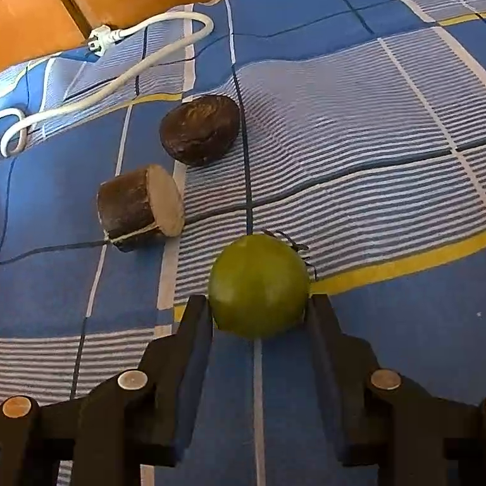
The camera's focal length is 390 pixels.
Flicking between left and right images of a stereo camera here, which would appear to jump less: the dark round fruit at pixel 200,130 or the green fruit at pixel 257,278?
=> The dark round fruit.
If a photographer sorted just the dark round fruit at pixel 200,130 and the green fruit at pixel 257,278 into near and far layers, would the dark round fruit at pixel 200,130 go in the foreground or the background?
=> The background.
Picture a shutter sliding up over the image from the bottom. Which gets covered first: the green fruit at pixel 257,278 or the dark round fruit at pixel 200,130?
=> The green fruit.
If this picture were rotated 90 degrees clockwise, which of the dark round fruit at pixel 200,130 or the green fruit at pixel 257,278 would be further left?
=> The green fruit.
